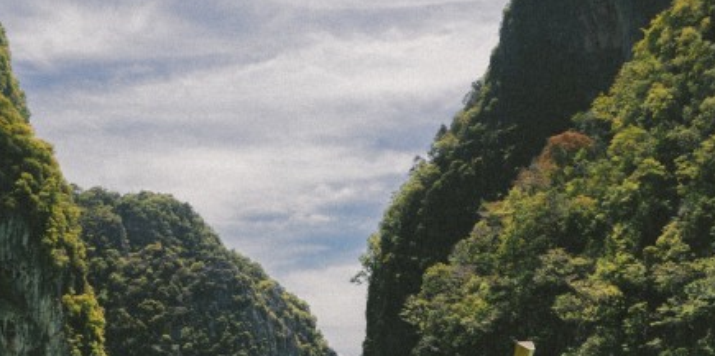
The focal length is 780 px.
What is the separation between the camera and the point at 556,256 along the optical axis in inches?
2299

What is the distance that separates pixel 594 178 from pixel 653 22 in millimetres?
15103

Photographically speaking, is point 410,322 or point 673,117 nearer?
point 673,117

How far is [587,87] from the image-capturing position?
81.4 meters

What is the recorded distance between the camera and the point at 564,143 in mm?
69329

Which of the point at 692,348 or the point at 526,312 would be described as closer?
the point at 692,348

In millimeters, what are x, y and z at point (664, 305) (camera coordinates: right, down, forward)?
(16766, 7164, 45108)

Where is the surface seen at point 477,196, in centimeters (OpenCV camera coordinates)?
(1199, 196, 8173)

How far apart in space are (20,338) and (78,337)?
10.3 metres

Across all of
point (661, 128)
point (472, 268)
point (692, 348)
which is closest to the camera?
point (692, 348)

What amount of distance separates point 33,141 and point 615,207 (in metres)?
47.1

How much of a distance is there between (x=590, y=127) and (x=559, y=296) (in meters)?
21.2

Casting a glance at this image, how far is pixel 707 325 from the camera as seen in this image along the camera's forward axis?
1685 inches

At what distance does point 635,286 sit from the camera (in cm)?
4978

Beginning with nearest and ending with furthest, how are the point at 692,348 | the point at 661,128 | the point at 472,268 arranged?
the point at 692,348
the point at 661,128
the point at 472,268

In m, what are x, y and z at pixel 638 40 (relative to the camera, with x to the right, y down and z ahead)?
(25.13, -12.33, 75.56)

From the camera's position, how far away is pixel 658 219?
5312 centimetres

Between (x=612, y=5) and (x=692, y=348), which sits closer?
(x=692, y=348)

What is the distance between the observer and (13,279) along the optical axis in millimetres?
61411

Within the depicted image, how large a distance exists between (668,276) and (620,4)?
135 ft

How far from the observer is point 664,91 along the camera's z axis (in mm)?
58123

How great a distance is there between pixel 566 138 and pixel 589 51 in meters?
16.4

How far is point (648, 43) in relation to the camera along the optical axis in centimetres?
6794
